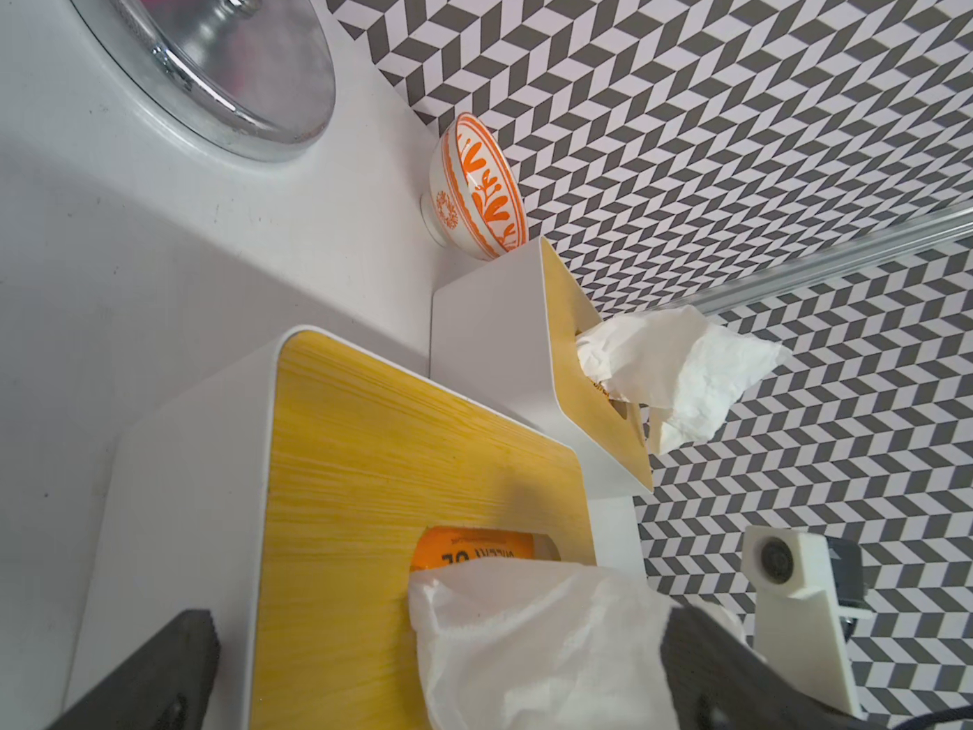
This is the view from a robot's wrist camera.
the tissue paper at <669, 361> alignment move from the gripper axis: right: 16.8 centimeters and down: 5.8 centimeters
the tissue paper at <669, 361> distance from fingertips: 28.3 centimeters
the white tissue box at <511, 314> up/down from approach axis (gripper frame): down: 3.0 centimeters
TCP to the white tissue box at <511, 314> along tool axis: 22.9 centimeters
